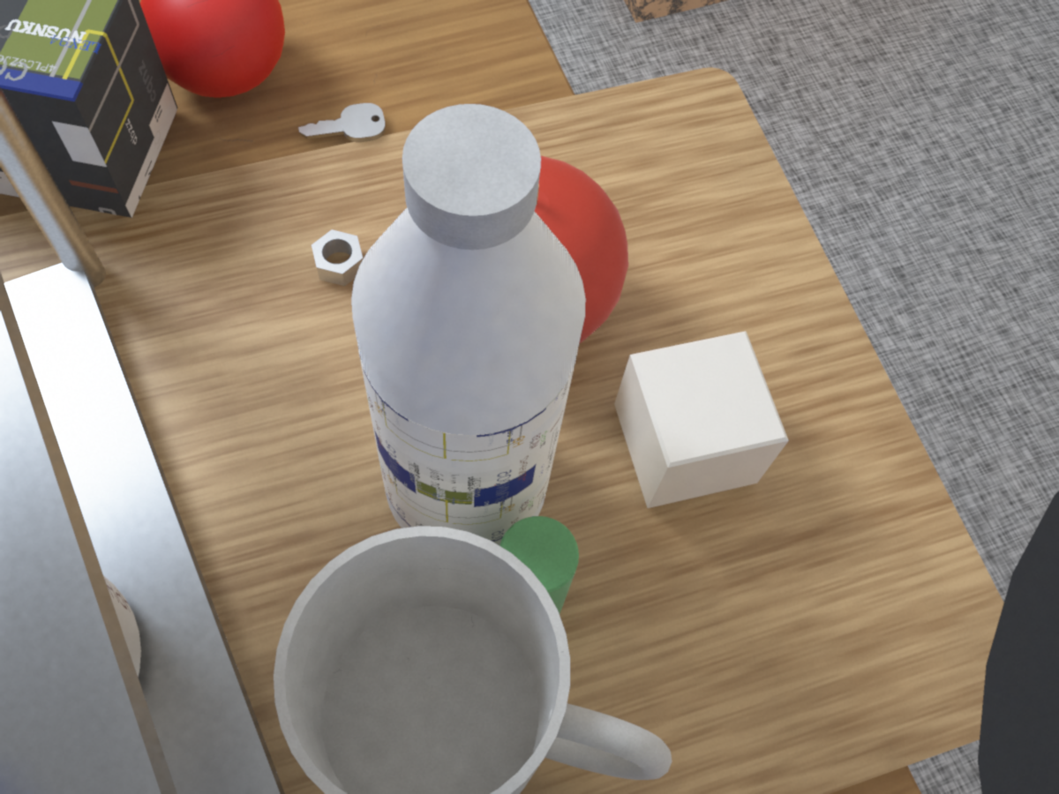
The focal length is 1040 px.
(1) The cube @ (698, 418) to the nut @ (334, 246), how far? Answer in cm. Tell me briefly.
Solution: Best guess: 17.4 centimeters.
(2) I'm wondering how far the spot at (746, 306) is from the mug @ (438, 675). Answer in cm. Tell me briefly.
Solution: That's roughly 20.1 centimeters.
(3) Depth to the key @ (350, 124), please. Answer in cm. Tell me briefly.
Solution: That's 46.8 centimeters.
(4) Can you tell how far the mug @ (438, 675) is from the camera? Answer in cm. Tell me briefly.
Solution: Estimated at 36.6 centimeters.
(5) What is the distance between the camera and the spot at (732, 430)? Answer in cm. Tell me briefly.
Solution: I'd say 36.8 centimeters.
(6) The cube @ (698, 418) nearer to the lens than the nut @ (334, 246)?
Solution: Yes
